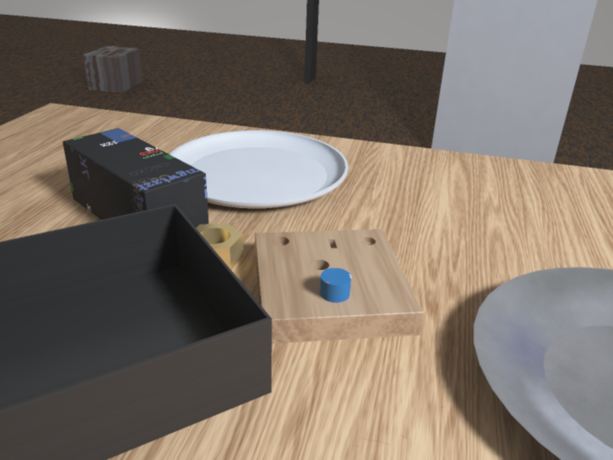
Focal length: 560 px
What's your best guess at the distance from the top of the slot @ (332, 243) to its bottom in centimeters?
0.5
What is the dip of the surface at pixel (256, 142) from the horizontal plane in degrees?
20
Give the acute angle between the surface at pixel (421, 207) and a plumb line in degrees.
90
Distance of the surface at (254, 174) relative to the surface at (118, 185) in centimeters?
17.1
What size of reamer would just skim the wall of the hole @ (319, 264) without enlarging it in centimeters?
1.4
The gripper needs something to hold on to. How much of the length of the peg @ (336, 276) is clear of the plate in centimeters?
1.4
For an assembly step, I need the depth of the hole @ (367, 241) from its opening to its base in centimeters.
0.4
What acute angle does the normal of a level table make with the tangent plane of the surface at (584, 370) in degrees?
90
